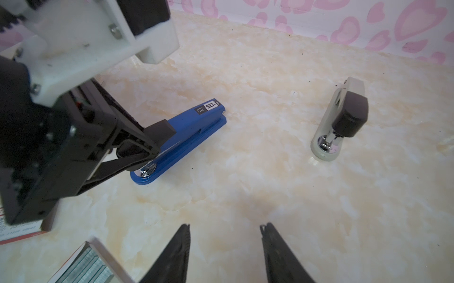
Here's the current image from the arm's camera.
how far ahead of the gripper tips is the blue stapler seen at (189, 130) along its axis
12.6 centimeters

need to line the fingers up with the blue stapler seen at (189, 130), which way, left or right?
Left

